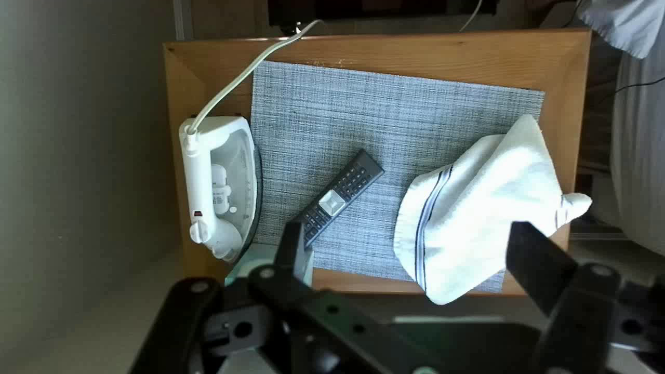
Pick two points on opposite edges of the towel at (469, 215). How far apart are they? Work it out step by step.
True size ≈ 27.5 cm
Endpoints: (401, 262), (551, 160)
Size in pixels = √((551 − 401)² + (262 − 160)²) = 181 px
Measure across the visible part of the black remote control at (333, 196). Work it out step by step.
True size ≈ 4.6 cm
Endpoints: (325, 188), (345, 208)
Size in pixels = √((345 − 325)² + (208 − 188)²) = 28 px
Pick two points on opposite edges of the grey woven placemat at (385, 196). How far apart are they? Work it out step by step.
True size ≈ 33.2 cm
Endpoints: (377, 276), (399, 76)
Size in pixels = √((399 − 377)² + (276 − 76)²) = 201 px
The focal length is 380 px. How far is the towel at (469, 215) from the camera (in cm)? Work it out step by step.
Depth = focal length × true size ÷ size in pixels = 380 × 27.5 ÷ 181 = 57.7 cm
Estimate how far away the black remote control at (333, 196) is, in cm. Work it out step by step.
Depth = focal length × true size ÷ size in pixels = 380 × 4.6 ÷ 28 = 62.4 cm
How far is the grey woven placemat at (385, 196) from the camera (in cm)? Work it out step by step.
Depth = focal length × true size ÷ size in pixels = 380 × 33.2 ÷ 201 = 62.8 cm
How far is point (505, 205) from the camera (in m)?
0.603
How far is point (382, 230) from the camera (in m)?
0.640
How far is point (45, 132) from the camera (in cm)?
71.5
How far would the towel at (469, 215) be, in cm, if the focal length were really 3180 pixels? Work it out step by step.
Depth = focal length × true size ÷ size in pixels = 3180 × 27.5 ÷ 181 = 483.1 cm
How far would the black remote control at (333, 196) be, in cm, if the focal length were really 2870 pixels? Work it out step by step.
Depth = focal length × true size ÷ size in pixels = 2870 × 4.6 ÷ 28 = 471.5 cm
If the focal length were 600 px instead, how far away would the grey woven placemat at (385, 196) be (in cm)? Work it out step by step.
Depth = focal length × true size ÷ size in pixels = 600 × 33.2 ÷ 201 = 99.1 cm
